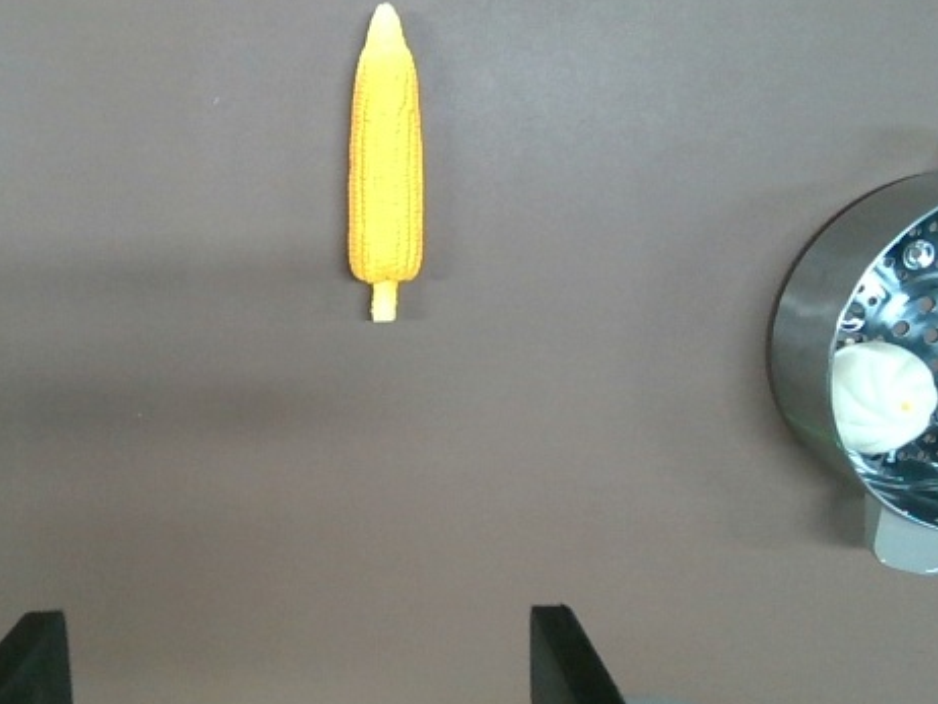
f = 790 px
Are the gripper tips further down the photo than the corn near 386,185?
yes
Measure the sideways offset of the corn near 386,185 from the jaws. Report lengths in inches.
right: 1.4
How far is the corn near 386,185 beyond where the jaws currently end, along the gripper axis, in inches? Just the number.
14.2
